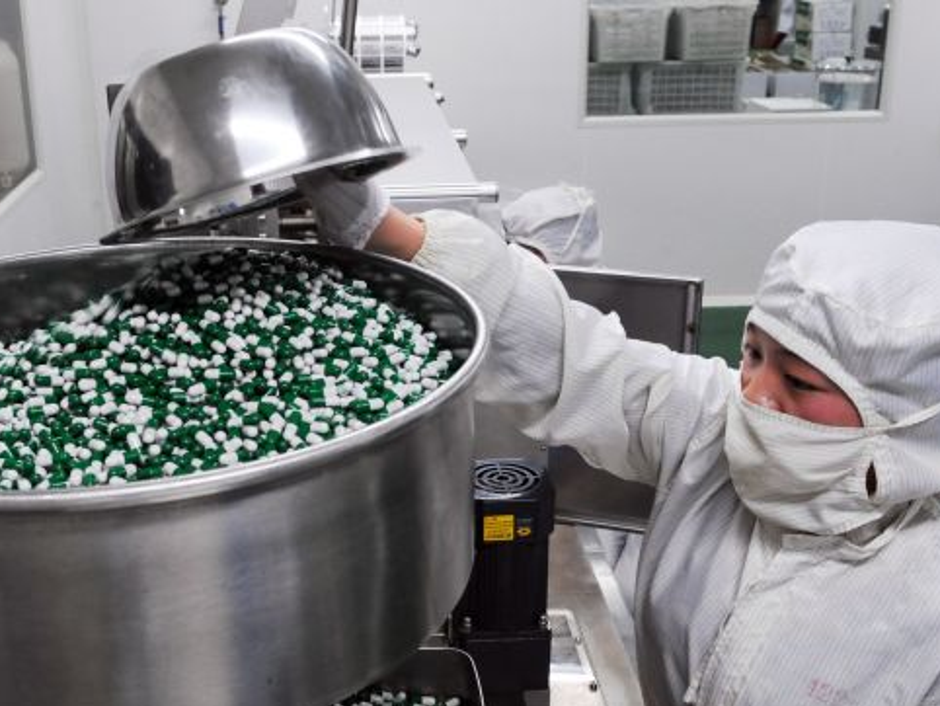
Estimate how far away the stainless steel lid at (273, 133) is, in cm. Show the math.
Opposite edges: (103, 239), (407, 155)
Actual size: about 19.9 cm
Size in pixels = sqrt((407 - 103)^2 + (239 - 155)^2) = 315 px
Focal length: about 1150 px
Distance = focal length * actual size / size in pixels = 1150 * 19.9 / 315 = 72.7 cm
